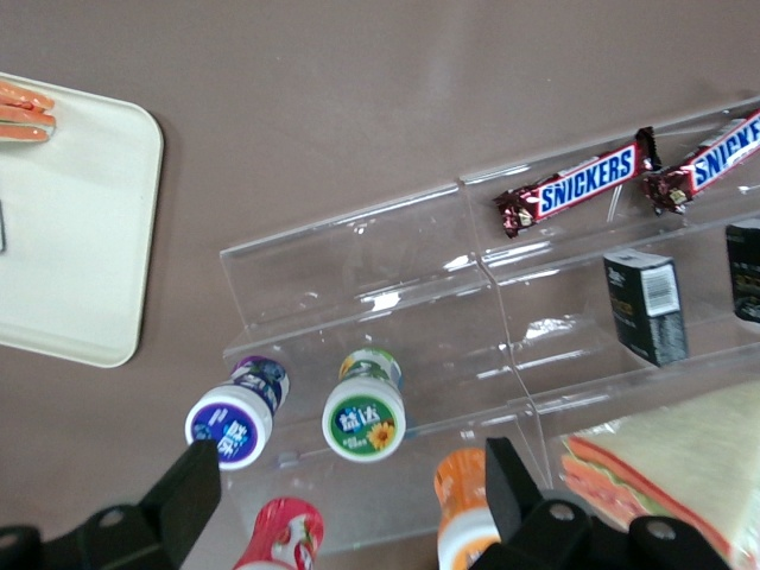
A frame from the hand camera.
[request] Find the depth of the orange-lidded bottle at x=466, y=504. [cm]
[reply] 26.8 cm
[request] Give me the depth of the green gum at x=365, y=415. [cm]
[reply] 30.0 cm
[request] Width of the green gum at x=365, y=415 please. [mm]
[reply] 52 mm
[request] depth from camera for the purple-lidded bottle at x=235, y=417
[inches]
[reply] 11.9 in
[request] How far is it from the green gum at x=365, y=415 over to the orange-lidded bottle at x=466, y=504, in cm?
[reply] 8.1 cm
